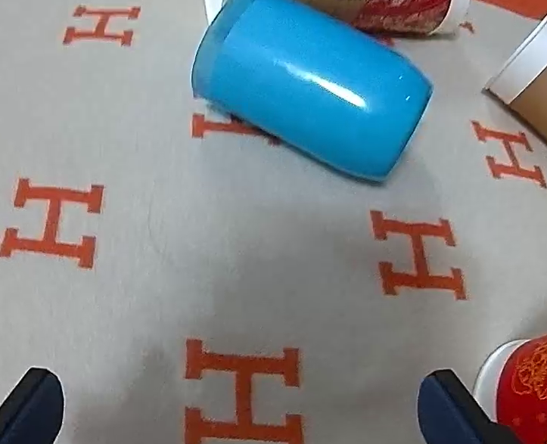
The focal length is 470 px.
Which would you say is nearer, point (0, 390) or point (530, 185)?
point (0, 390)

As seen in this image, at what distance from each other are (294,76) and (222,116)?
60mm

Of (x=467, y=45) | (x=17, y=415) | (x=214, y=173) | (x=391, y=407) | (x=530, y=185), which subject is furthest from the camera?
(x=467, y=45)

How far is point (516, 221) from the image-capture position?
0.802 feet

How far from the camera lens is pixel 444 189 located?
24.6cm

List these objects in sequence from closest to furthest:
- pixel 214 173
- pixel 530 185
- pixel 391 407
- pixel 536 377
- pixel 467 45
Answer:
pixel 536 377 < pixel 391 407 < pixel 214 173 < pixel 530 185 < pixel 467 45

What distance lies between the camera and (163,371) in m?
0.175

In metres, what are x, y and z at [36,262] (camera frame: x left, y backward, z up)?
(0.106, -0.189, -0.017)

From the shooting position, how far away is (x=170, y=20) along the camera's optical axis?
0.285 meters

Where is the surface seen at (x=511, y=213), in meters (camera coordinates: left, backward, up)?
(-0.139, -0.247, 0.006)

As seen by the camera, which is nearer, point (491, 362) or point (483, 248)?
point (491, 362)

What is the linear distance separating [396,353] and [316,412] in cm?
4.5

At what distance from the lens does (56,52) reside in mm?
258

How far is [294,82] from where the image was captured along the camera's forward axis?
0.658ft

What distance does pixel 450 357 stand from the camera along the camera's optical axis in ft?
0.647

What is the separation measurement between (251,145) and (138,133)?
0.059 meters

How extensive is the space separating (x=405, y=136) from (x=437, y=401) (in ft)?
0.430

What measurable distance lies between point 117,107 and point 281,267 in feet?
0.415

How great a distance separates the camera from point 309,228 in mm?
219

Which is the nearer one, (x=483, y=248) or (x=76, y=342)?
(x=76, y=342)

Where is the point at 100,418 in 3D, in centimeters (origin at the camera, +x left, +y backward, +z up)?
(6.7, -16.1, -7.7)

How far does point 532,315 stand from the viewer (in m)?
0.215

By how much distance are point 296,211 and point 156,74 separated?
0.118 meters
